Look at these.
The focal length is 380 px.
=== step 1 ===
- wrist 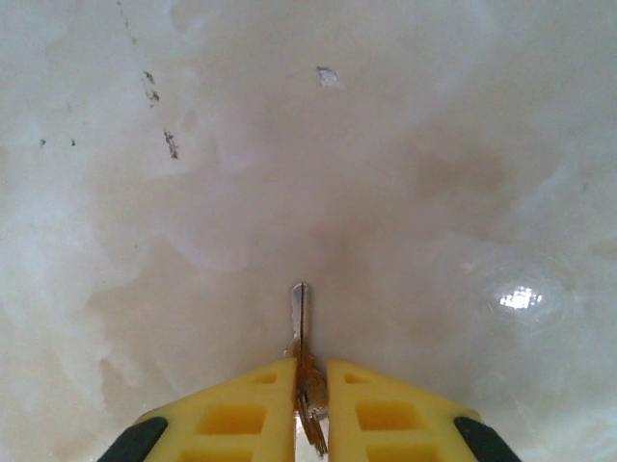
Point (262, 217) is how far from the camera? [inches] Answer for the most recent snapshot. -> Roughly 3.6in.
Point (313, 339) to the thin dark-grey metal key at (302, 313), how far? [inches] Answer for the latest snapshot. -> Roughly 0.3in.
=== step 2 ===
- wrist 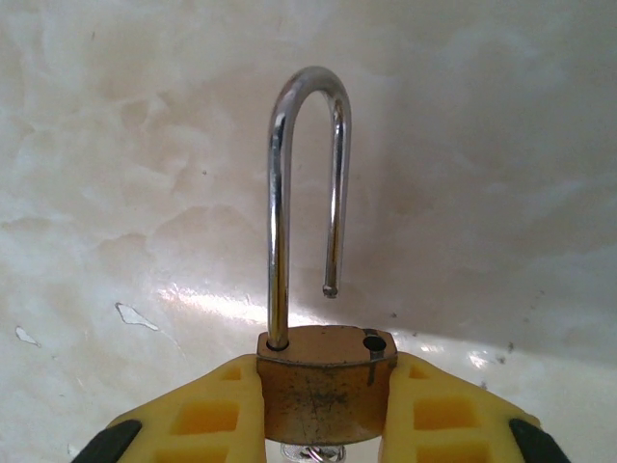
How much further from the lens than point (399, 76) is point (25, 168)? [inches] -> Roughly 1.3in.
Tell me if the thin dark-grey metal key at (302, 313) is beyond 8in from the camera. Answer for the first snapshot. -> No.
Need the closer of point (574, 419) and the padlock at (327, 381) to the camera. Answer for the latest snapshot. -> The padlock at (327, 381).
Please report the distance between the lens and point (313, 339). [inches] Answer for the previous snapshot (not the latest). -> Roughly 3.7in.
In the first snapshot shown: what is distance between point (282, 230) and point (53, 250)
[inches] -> Roughly 2.4in.
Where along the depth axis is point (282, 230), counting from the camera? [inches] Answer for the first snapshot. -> Roughly 3.6in.
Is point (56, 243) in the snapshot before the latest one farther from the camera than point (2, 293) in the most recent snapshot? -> No.
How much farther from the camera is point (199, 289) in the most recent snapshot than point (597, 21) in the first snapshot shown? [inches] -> 1.7in.
